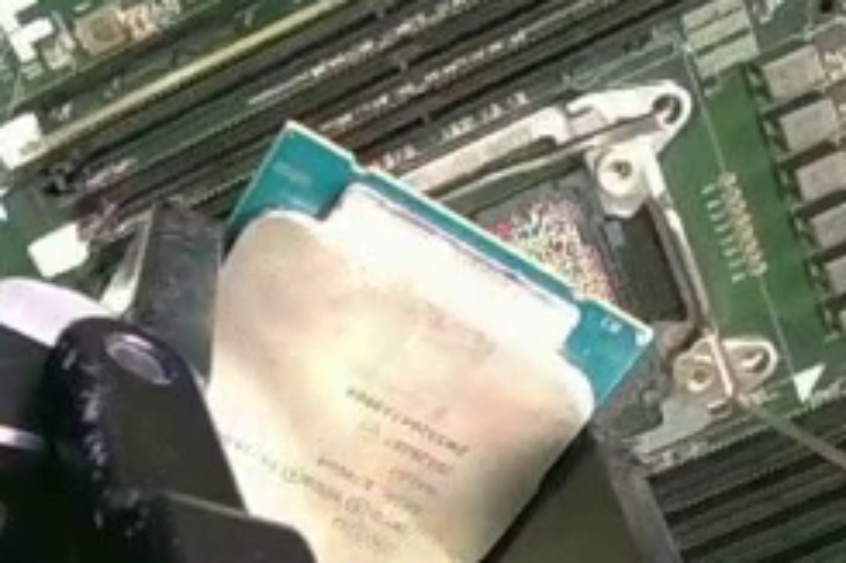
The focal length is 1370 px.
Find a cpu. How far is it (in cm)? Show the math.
Position in the image: (398, 419)
Endpoints: (225, 241), (522, 505)
Apparent size = sqrt((522 - 225)^2 + (505 - 241)^2) = 397 px
True size ≈ 4.4 cm
Distance from the camera = focal length * true size / apparent size = 1370 * 4.4 / 397 = 15.2 cm
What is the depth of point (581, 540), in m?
0.14
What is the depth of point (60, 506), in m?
0.10
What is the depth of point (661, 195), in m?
0.26
